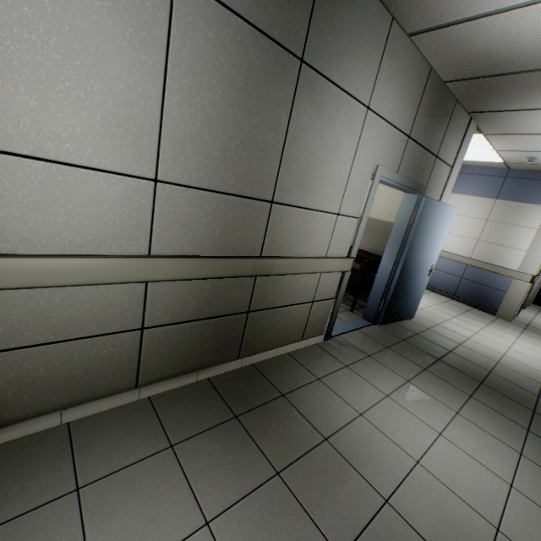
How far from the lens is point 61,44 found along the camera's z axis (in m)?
1.18

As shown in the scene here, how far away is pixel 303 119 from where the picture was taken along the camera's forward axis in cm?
212

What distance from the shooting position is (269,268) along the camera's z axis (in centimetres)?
239

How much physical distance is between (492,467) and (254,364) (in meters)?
2.11

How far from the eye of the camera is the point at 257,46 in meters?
1.70

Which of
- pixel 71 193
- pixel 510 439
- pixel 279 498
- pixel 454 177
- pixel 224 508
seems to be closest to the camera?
pixel 71 193

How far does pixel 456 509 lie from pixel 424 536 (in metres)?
0.37

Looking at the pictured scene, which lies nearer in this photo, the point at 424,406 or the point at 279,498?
the point at 279,498

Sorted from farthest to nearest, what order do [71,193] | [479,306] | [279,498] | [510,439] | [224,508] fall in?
[479,306]
[510,439]
[279,498]
[224,508]
[71,193]

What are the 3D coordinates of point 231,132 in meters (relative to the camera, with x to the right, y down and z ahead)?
(-0.26, -0.91, 1.79)

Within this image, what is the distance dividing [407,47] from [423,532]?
151 inches

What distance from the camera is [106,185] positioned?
57.4 inches

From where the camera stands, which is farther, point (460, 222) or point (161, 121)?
point (460, 222)

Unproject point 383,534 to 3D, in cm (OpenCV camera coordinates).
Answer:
(64, 150, 153)

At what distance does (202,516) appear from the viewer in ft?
4.71

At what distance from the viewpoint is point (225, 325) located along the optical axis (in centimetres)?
236

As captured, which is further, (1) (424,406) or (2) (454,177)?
(2) (454,177)

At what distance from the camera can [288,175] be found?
2.22 meters

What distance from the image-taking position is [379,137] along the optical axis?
279 centimetres

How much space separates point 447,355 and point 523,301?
4.76 metres

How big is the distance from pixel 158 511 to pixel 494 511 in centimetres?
214

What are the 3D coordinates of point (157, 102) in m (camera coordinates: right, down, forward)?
(-0.61, -0.91, 1.47)

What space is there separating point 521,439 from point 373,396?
55.0 inches
